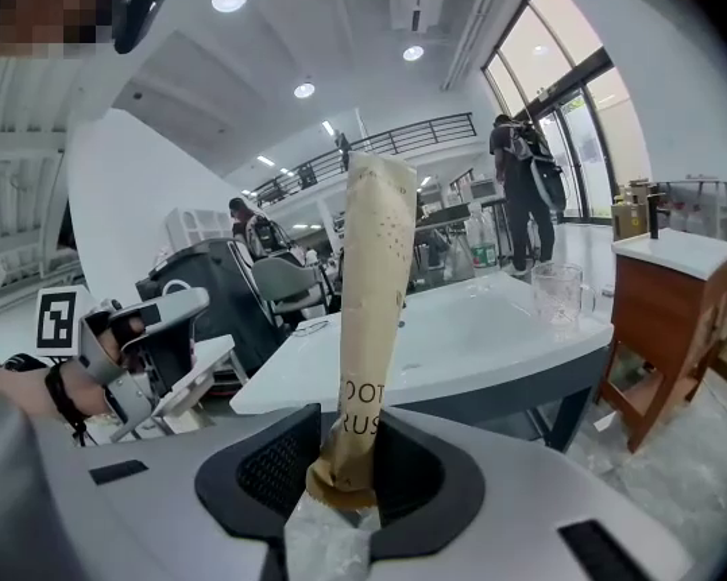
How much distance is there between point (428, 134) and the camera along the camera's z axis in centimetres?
481.9

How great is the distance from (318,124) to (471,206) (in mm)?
6232

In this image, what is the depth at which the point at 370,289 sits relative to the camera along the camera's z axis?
76 mm

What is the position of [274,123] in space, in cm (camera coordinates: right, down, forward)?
(-213.8, -430.4, 411.2)

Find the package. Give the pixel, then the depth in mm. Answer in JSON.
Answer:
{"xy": [376, 283], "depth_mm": 76}

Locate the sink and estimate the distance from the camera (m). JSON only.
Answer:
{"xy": [475, 341], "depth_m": 0.319}

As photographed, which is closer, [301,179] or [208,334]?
[208,334]

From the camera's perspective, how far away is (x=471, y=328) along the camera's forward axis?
1.192ft

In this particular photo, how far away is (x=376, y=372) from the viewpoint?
7.5cm

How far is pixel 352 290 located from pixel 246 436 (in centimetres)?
7.0

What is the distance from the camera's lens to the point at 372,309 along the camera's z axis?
7.6 cm

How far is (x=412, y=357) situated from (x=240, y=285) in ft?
4.243

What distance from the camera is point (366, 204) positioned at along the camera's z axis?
0.076m

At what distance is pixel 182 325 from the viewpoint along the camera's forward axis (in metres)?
0.180

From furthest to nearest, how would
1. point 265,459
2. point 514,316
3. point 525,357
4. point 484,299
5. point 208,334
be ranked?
point 208,334 > point 484,299 > point 514,316 > point 525,357 > point 265,459

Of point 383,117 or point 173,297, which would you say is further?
point 383,117

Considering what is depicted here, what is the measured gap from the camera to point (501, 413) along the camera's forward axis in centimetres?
26.0

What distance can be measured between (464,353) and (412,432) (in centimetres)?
27.5

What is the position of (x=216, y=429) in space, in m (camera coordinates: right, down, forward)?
(-0.057, 0.055, 0.058)
